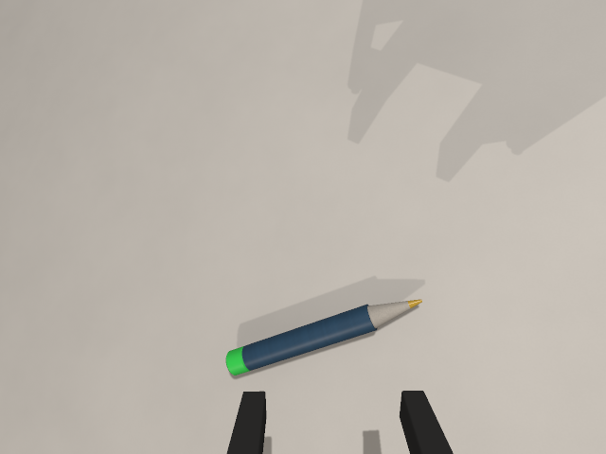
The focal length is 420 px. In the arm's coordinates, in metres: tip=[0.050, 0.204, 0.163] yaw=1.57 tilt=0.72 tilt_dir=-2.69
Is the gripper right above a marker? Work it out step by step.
Marker: at (314, 336)
Where the gripper would land if lowered vertically: (382, 384)
Gap right in the picture ≈ -0.030 m
Gap up in the picture ≈ 0.023 m
Picture right, in the arm's axes = (cos(yaw), sin(yaw)) = (cos(1.57), sin(1.57)) = (0.001, 1.000)
Picture up, in the arm's axes = (-sin(yaw), cos(yaw)) = (-1.000, 0.001)
Move = gap right * picture right + gap up * picture up = -0.030 * (0.001, 1.000) + 0.023 * (-1.000, 0.001) = (-0.023, -0.030) m
New position = tip + move = (0.050, 0.204) + (-0.023, -0.030) = (0.027, 0.174) m
Length of the move = sqrt((-0.023)^2 + (-0.030)^2) = 0.038 m
Lined up (within 0.02 m)? 0.038 >= 0.02, so no
